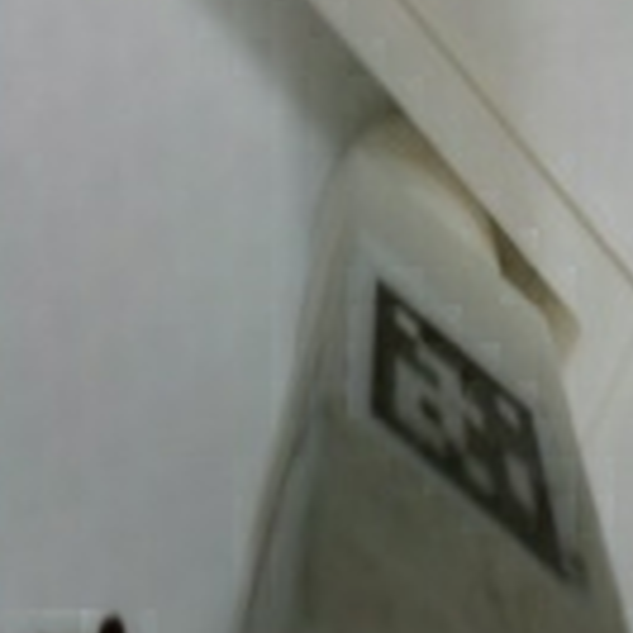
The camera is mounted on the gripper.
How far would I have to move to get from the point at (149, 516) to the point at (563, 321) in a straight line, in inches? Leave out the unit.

3.3

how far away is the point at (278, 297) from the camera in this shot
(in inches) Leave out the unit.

5.5

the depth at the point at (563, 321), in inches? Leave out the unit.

4.2

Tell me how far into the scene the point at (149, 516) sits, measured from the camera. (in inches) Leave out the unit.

6.0

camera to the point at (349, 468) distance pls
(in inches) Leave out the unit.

2.2

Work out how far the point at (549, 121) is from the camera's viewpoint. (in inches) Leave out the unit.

4.0

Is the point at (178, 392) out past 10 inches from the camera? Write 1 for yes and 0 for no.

0

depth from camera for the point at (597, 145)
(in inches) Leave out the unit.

4.0

